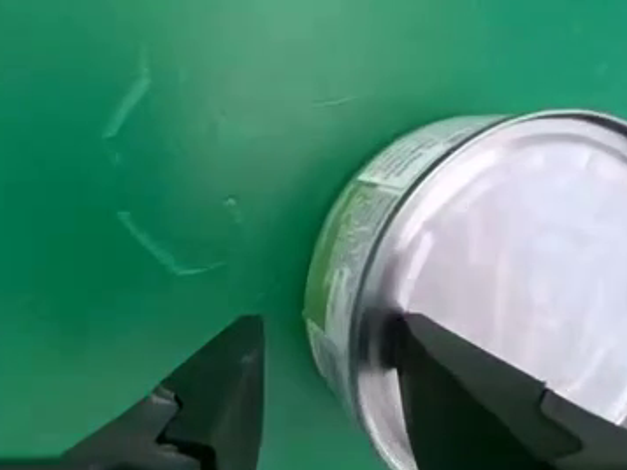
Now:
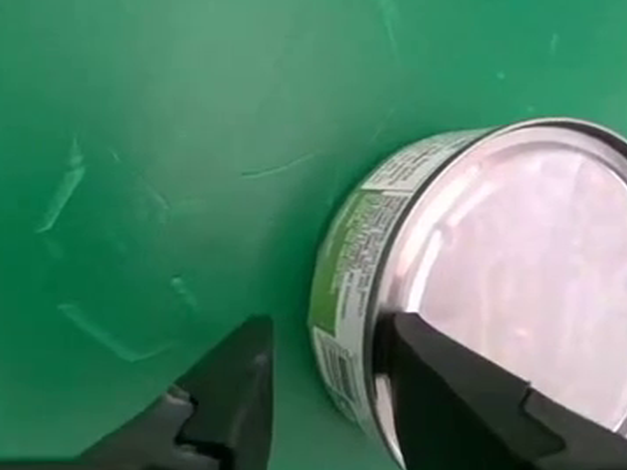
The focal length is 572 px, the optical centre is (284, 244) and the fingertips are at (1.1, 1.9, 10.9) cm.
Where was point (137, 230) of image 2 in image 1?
[196, 148]
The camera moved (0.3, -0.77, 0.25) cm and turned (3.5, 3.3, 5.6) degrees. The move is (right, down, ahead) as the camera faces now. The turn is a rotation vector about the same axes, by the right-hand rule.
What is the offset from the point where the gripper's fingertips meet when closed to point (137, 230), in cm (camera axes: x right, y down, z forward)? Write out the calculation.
Same point in image 1: (196, 148)
Lens distortion: small
With the camera's turn undone = (196, 148) rotated by (-3.5, -3.3, -5.6) degrees = (155, 193)
Shift in y = 193 - 230 = -37 px
Pixels from centre = 193 - 244 = -51 px
Depth = (focal length * move down - pixels from centre * move ahead) / shift = (572 * (-0.77) - (-51) * 0.25) / (-37) = (-440.44 - (-12.75)) / (-37) = -427.69 / (-37) = 11.6 cm
Right of the camera = (x - centre x) * depth / focal length = (137 - 284) * 11.6 / 572 = -3.0 cm
Down from the camera = (y - centre y) * depth / focal length = (230 - 244) * 11.6 / 572 = -0.3 cm
From the fingertips = (right, down, depth) - fingertips = (-3.0, -0.3, 11.6) - (1.1, 1.9, 10.9) = (-4.1, -2.2, 0.7) cm
Between the fingers? maybe
